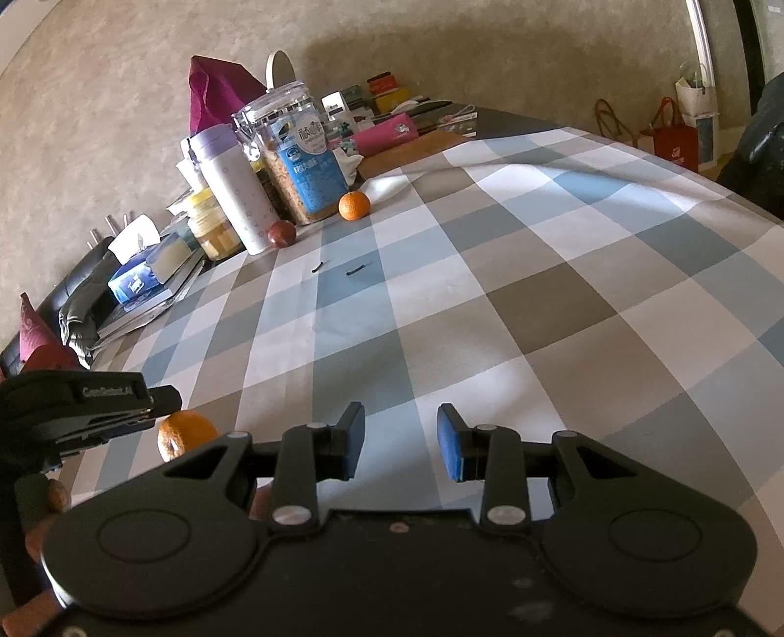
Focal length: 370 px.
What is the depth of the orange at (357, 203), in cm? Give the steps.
Real size ≈ 3.9 cm
Endpoints: (339, 211), (369, 199)
Size in pixels = sqrt((369 - 339)^2 + (211 - 199)^2) = 32 px
Distance = focal length * real size / size in pixels = 370 * 3.9 / 32 = 45.1 cm
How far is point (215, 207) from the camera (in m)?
0.493
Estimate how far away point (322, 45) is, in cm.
117.0
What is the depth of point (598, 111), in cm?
143.8
